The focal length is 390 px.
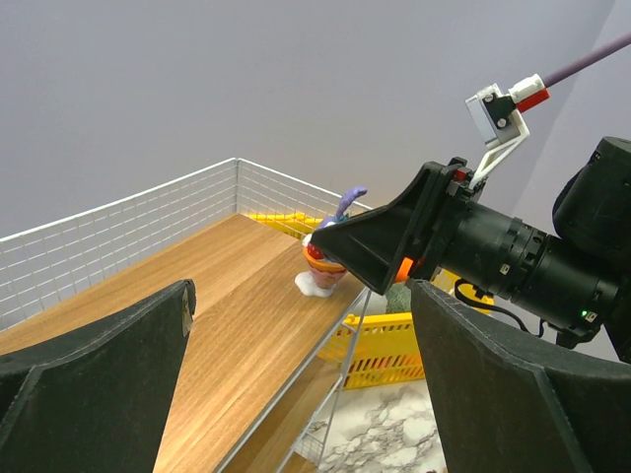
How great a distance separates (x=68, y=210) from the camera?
0.686m

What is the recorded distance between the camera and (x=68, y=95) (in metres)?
0.587

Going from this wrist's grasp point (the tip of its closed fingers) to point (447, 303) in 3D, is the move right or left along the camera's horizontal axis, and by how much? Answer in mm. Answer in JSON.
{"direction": "right", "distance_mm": 45}

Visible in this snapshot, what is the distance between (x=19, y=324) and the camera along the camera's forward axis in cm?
28.5

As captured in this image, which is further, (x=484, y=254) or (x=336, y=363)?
(x=336, y=363)

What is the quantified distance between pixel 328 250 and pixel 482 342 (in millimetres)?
232

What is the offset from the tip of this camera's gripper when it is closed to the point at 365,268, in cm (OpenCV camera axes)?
(4.3, 0.2, 15.1)

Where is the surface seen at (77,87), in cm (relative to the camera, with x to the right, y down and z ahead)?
(-36.9, -23.6, 58.5)

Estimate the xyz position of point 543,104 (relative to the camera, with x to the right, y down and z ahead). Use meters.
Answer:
(0.516, -0.312, 0.873)

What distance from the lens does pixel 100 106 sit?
0.610m

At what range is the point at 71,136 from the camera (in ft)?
2.035

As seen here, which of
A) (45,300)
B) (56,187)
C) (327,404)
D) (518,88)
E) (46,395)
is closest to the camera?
(46,395)

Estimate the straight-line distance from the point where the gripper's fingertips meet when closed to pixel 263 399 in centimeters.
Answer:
15.1

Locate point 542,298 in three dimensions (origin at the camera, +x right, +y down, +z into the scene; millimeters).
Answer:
(147, 37, 251)

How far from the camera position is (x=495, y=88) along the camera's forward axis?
9.96 inches

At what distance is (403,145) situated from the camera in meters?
0.828

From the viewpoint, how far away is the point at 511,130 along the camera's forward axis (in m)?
0.254

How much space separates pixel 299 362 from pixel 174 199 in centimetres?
20.7

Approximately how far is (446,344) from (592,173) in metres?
0.183

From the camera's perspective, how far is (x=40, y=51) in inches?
21.53

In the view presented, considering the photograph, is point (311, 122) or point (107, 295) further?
point (311, 122)

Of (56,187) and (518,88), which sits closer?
(518,88)

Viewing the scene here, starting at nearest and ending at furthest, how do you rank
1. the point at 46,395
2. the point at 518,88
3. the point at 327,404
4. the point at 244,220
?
the point at 46,395, the point at 518,88, the point at 244,220, the point at 327,404

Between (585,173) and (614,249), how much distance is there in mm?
48

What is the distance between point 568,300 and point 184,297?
0.767ft

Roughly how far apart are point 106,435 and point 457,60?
843mm

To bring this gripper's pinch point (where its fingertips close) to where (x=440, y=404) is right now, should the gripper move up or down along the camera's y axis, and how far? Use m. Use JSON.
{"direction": "down", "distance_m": 0.031}
